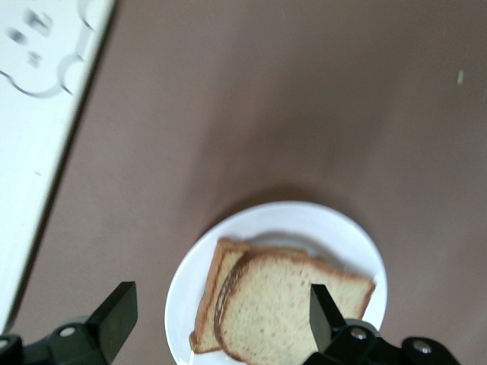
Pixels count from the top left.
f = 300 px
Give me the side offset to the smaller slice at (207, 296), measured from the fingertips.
0.022 m to the left

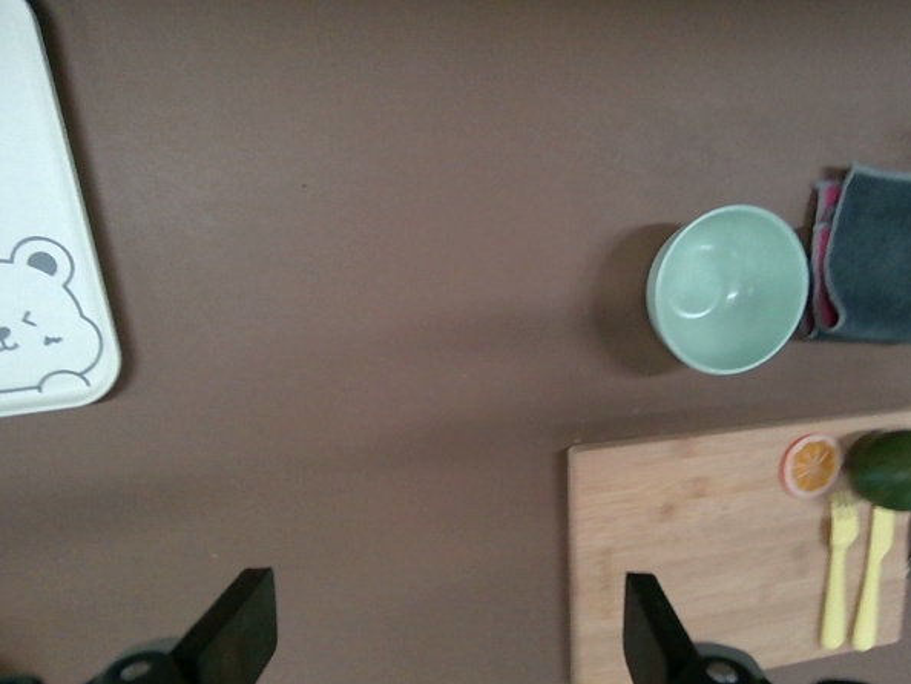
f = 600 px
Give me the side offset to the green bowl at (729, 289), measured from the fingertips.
0.197 m to the right

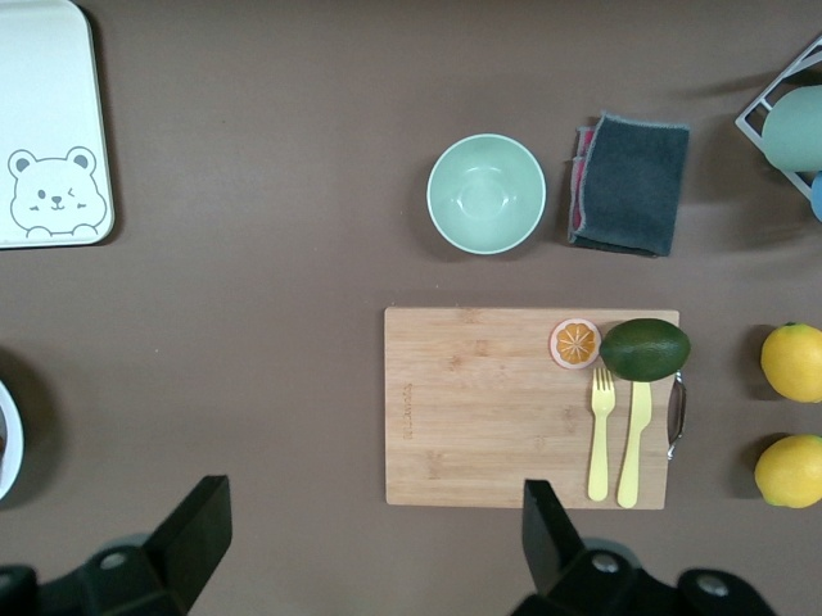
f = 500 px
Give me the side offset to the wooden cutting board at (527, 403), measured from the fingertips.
0.144 m to the right

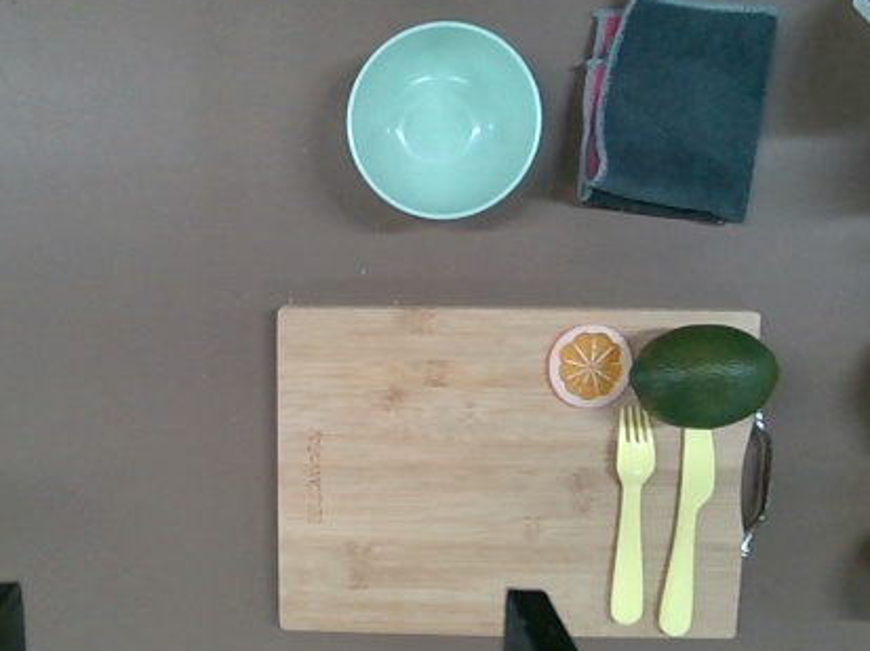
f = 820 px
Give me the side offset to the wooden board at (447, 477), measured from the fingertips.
0.100 m to the right

